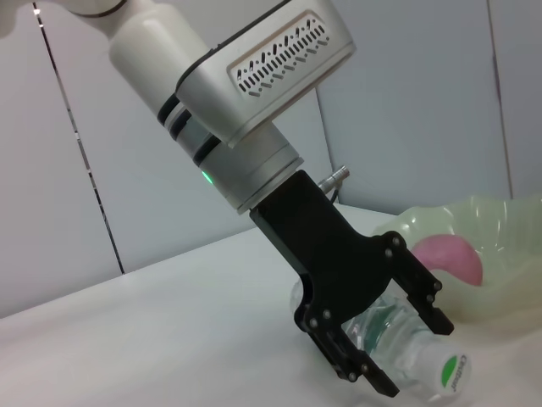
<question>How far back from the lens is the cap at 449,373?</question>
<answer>Close to 32.8 centimeters.</answer>
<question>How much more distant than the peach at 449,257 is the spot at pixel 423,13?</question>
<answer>17.7 centimeters, approximately.</answer>
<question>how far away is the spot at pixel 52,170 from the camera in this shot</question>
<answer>Close to 75.8 centimeters.</answer>
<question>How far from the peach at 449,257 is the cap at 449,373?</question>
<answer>Somewhere around 15.5 centimeters.</answer>
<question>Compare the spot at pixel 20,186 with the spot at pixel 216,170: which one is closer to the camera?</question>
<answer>the spot at pixel 216,170</answer>
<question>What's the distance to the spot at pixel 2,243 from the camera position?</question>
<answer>Approximately 74.3 centimeters.</answer>
